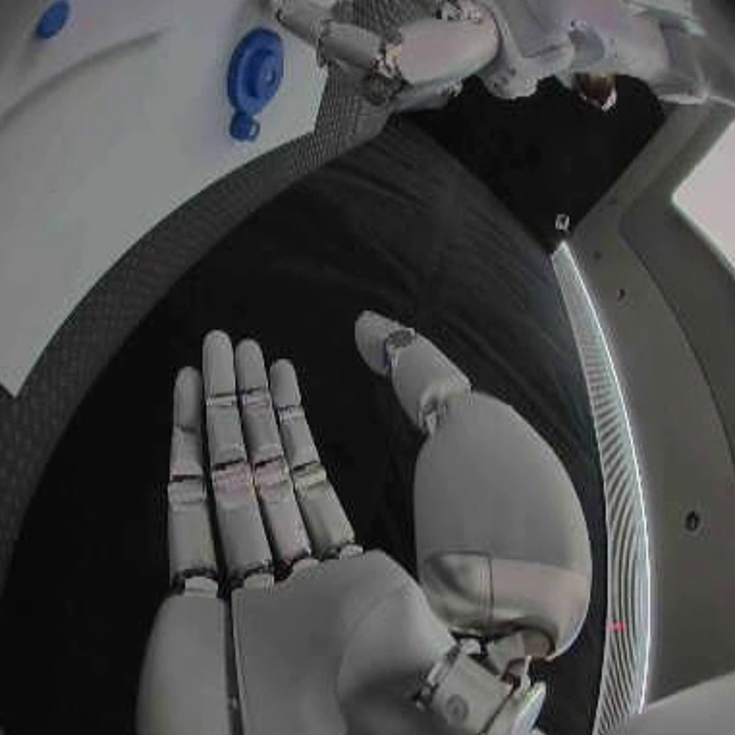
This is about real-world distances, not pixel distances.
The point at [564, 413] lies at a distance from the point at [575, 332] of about 116.8 cm.
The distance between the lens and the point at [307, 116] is 28.2 cm.
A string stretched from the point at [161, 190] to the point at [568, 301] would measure 260.8 cm.
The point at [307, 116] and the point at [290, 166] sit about 7.0 cm from each other.
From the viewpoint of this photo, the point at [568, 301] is 187.4 cm away.
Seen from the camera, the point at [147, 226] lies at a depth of 14.7 cm.
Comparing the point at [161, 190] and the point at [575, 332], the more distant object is the point at [575, 332].
